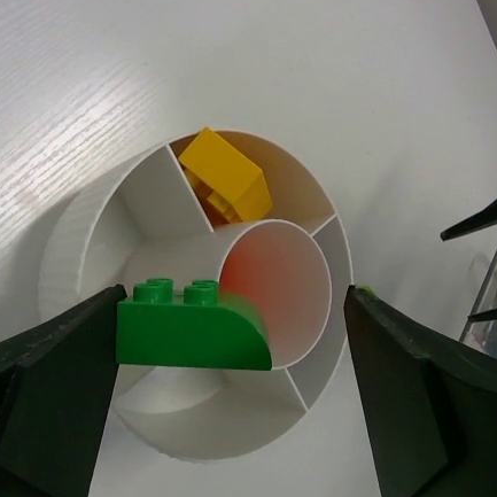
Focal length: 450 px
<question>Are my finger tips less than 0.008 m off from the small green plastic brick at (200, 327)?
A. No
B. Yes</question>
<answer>A.</answer>
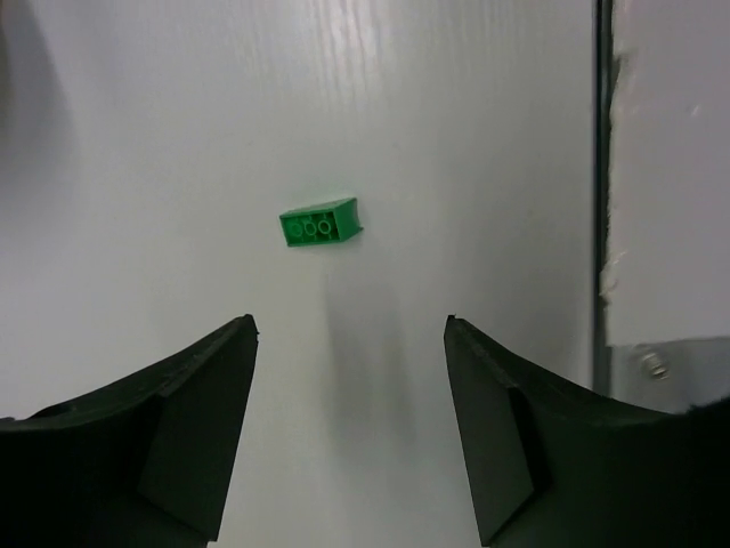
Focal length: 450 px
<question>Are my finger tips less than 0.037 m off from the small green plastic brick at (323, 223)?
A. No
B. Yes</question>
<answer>A.</answer>
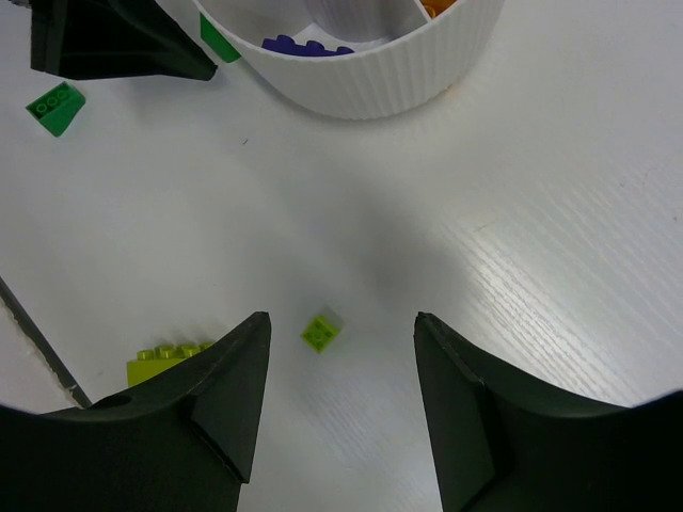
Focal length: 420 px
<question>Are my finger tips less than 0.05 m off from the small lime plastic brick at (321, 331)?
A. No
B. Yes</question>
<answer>A.</answer>
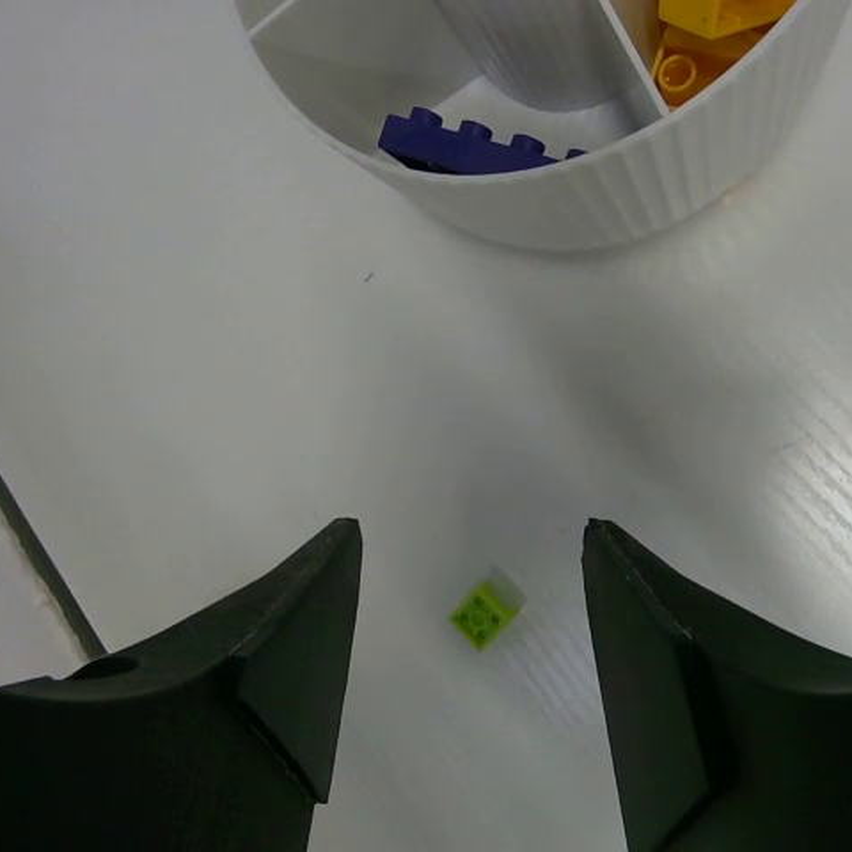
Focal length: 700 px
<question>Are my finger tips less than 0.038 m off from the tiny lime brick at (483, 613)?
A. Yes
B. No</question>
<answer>B.</answer>
